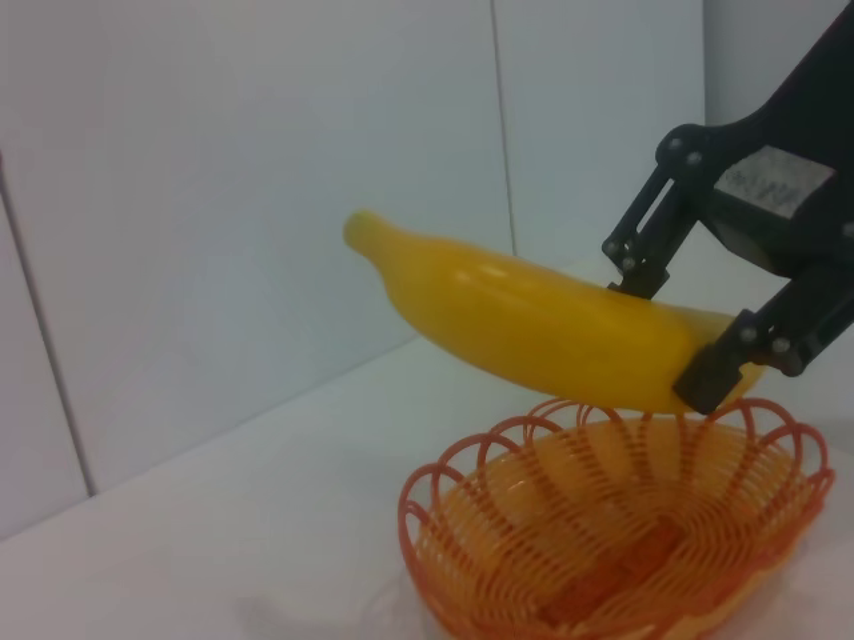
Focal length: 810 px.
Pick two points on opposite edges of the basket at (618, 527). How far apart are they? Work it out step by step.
Physical size ~ 13.9 cm
Edges: (399, 520), (811, 520)
Apparent size = 811 - 399 = 412 px
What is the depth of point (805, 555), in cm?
32.1
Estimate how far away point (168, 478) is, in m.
0.456
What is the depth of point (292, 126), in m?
0.501
